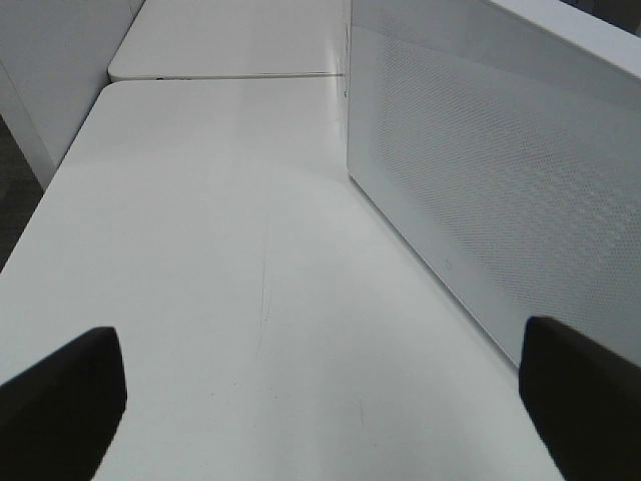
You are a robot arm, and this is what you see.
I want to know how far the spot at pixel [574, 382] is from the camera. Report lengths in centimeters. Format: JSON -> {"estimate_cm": 9.9}
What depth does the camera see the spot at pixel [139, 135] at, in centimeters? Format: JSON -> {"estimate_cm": 61.8}
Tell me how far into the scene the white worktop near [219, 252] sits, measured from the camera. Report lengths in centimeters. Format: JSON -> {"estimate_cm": 48.7}
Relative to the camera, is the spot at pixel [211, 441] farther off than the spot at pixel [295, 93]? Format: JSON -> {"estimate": false}
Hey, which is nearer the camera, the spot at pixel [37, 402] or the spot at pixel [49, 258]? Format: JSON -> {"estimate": "spot at pixel [37, 402]"}
